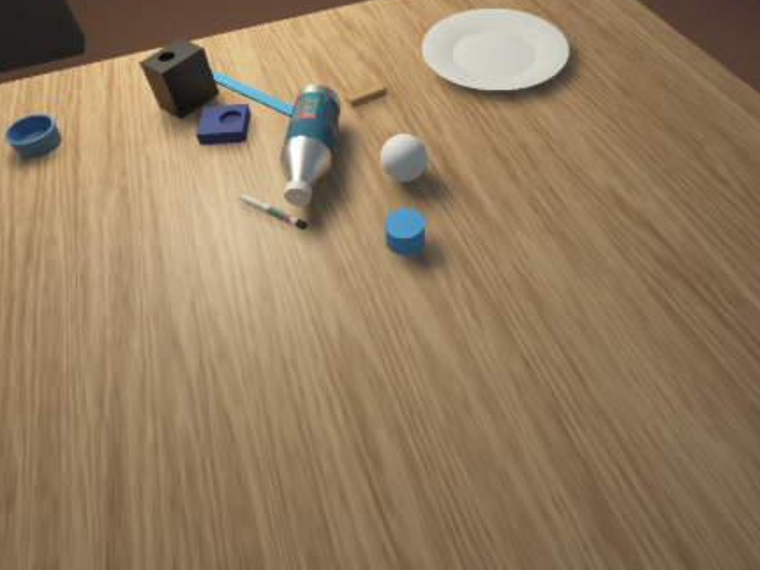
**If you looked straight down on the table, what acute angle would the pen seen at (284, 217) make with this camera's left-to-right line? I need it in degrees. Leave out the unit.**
33

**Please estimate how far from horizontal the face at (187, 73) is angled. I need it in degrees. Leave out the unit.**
90

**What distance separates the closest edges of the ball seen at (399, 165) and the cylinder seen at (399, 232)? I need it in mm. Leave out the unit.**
55

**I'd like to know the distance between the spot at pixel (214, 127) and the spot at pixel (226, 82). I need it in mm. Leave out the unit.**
122

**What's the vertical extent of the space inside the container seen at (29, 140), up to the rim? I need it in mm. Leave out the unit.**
23

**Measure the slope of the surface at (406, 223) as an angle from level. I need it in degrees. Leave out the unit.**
0

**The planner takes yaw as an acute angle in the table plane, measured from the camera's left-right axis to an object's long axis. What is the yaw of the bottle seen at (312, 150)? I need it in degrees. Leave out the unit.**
86

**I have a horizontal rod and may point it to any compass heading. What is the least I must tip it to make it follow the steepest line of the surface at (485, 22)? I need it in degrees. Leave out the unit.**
16

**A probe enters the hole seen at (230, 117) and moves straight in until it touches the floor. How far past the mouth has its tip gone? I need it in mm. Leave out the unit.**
9

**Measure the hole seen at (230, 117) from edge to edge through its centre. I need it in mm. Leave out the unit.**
30

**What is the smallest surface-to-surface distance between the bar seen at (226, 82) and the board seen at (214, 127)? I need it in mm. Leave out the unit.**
24

